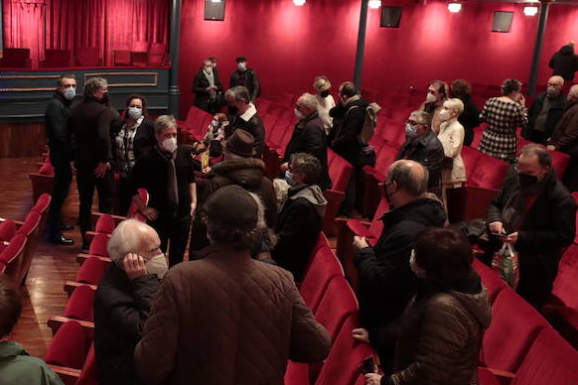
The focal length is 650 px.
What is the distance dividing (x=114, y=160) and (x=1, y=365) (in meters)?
3.78

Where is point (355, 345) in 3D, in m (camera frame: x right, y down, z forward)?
(0.26, 0.65, 2.90)

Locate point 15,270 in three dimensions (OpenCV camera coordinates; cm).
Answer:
(-158, 46, 353)

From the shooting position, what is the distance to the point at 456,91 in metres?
7.27

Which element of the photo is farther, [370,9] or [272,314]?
[370,9]

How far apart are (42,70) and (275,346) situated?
8900mm

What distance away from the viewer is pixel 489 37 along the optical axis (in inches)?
572

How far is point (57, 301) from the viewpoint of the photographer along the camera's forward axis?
453 cm

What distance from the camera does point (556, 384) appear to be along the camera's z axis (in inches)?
121

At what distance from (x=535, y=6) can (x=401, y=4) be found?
2.69 m

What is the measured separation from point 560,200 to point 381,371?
1504mm

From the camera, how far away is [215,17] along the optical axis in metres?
12.8

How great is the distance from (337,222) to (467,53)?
376 inches

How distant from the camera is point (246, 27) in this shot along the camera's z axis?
13.4m

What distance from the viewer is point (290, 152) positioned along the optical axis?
18.0ft

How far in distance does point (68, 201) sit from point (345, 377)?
4993mm

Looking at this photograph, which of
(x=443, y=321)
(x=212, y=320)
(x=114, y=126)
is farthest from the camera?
(x=114, y=126)

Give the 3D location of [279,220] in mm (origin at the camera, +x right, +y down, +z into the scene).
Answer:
(-70, 145, 3436)

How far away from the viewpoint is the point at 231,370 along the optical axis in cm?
193

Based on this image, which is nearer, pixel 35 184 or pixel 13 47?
pixel 35 184

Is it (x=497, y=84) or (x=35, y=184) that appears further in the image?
(x=497, y=84)

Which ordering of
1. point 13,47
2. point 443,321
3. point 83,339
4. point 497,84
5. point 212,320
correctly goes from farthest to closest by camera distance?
point 497,84 → point 13,47 → point 83,339 → point 443,321 → point 212,320

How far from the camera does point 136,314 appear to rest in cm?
217
